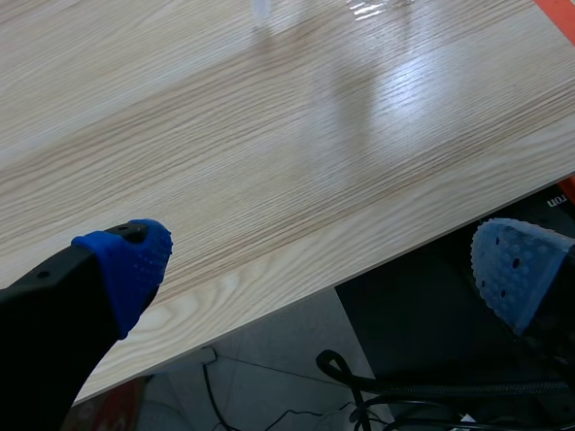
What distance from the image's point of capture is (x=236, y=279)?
25.9cm

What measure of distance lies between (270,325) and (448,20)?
790mm

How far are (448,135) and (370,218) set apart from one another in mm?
79

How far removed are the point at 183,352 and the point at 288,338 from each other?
702 millimetres

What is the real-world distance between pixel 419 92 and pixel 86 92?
276mm

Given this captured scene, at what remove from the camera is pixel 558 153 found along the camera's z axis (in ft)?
0.795

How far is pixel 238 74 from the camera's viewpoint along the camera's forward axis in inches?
12.09

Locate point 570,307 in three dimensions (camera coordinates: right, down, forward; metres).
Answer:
(0.058, 0.019, 0.077)

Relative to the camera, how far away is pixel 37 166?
319 millimetres

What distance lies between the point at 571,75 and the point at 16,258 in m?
0.427

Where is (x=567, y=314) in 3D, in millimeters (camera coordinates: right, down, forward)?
(58, 20, 77)

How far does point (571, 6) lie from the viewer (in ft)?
0.884

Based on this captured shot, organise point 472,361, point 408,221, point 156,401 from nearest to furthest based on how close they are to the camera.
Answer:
point 408,221, point 472,361, point 156,401

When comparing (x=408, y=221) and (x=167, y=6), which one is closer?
(x=408, y=221)

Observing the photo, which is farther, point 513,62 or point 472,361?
point 472,361

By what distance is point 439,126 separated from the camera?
263 millimetres

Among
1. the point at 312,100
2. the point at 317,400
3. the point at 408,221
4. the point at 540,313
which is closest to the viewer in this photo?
the point at 540,313

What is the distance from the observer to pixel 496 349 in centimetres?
41.2

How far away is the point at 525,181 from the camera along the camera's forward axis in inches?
9.51

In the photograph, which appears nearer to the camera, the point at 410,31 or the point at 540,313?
the point at 540,313

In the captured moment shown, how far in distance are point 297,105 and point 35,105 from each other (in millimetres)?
237

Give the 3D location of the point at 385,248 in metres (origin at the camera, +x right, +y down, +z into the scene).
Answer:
(0.063, 0.022, 0.246)

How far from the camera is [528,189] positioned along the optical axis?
24.0 centimetres
